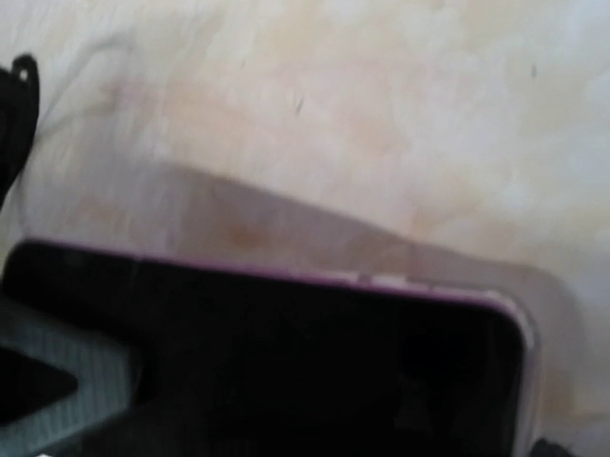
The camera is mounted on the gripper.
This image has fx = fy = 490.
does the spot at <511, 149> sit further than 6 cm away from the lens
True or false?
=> True
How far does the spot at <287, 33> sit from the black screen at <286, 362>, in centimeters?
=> 11
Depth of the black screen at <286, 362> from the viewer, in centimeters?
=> 11
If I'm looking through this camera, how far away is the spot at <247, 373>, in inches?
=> 4
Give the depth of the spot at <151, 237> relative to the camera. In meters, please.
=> 0.19
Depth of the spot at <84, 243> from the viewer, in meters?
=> 0.23
